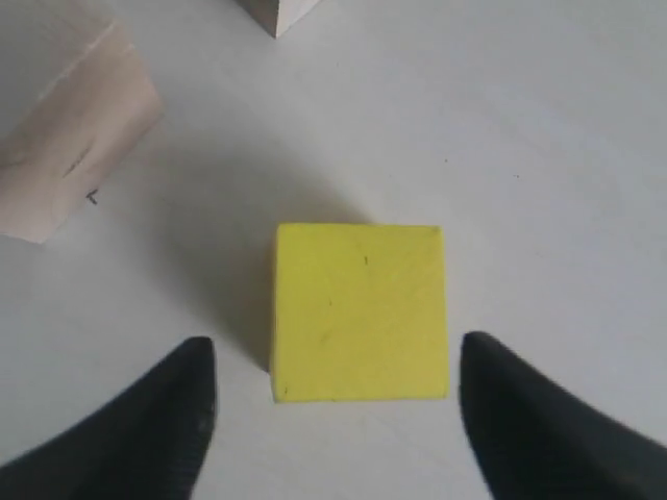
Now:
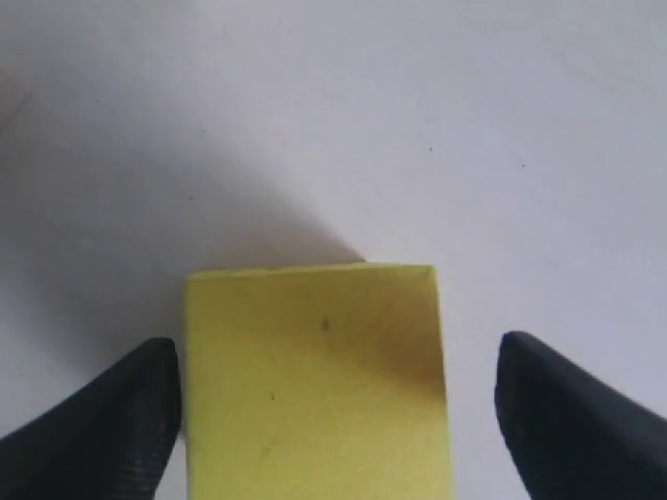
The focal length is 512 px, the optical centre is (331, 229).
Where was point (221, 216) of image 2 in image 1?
[290, 204]
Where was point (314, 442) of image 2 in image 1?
[356, 334]
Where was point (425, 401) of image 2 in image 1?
[431, 315]
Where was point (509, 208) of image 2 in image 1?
[505, 209]
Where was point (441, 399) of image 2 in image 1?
[442, 315]
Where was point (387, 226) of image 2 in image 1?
[411, 218]
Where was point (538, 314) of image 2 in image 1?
[527, 291]
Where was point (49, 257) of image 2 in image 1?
[171, 227]
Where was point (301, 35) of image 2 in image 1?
[352, 79]
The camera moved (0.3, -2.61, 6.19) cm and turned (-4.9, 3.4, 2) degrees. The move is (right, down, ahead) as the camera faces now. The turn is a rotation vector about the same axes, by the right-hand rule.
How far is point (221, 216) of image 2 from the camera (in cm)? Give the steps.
Match in image 1: (290, 204)
Lens distortion: small
Without the rotation = (290, 204) rotated by (4.9, -3.4, -2) degrees = (257, 162)
Parallax in y = 162 − 216 = -54 px
Pixels from centre = 162 − 229 = -67 px
Depth = (focal length × move down − pixels from centre × move ahead) ÷ parallax = (512 × (-2.61) − (-67) × 6.19) ÷ (-54) = (-1336.32 − (-414.73)) ÷ (-54) = -921.59 ÷ (-54) = 17.1 cm
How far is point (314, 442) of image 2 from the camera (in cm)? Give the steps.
Match in image 1: (356, 334)
Lens distortion: small
Without the rotation = (356, 334) rotated by (4.9, -3.4, -2) degrees = (328, 289)
Parallax in y = 289 − 442 = -153 px
Pixels from centre = 289 − 229 = 60 px
Depth = (focal length × move down − pixels from centre × move ahead) ÷ parallax = (512 × (-2.61) − 60 × 6.19) ÷ (-153) = (-1336.32 − 371.4) ÷ (-153) = -1707.72 ÷ (-153) = 11.2 cm
